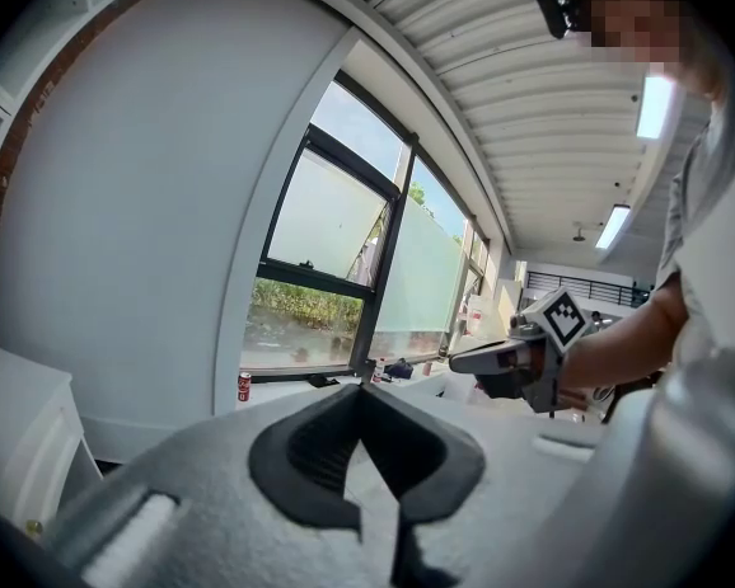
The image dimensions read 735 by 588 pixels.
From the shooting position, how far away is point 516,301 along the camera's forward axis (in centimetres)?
286.3

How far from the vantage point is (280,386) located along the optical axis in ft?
3.47

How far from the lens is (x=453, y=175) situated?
77.09 inches

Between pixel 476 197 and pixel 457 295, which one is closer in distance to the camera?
pixel 476 197

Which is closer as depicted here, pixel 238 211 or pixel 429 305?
pixel 238 211

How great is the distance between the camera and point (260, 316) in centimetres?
101.8

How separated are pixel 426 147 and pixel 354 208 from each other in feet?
3.74

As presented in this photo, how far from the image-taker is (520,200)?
230.9 centimetres

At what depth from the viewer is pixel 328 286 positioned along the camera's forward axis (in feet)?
3.95

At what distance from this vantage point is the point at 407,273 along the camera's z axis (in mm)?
1842

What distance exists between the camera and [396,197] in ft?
4.78

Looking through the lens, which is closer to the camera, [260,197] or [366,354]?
[260,197]

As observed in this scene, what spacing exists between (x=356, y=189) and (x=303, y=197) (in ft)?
1.42

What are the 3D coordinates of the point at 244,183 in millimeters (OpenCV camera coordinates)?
(-435, -396, 555)

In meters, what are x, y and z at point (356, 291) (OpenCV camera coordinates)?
(-0.077, -0.018, 1.371)

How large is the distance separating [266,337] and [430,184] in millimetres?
2132

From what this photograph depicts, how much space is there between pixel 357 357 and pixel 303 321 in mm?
547

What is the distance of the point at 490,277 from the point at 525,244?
5.299 feet

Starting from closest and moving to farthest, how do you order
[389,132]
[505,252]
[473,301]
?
[389,132] < [473,301] < [505,252]

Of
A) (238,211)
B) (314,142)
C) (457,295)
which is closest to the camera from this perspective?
(238,211)

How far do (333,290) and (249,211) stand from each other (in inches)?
28.73

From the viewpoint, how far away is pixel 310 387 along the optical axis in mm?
1155

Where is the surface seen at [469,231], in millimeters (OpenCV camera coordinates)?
(1572, -953, 2679)
